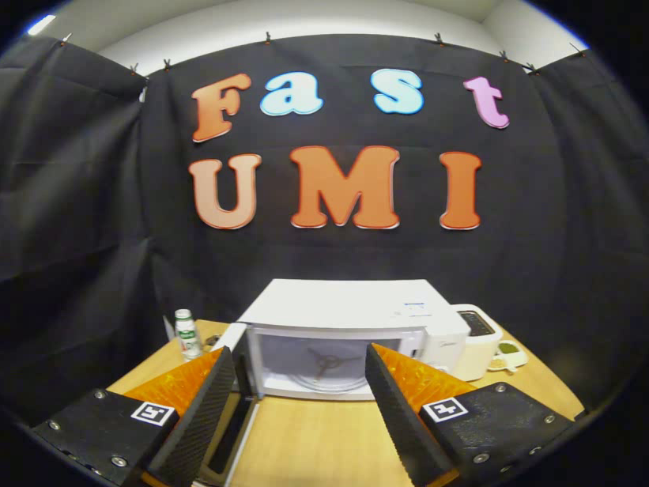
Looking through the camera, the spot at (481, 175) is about 751 mm away.
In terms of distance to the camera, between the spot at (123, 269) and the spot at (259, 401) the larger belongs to the spot at (123, 269).
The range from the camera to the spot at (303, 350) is 590 mm.
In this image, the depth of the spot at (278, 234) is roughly 850 mm.
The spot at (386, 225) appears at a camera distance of 812 mm.
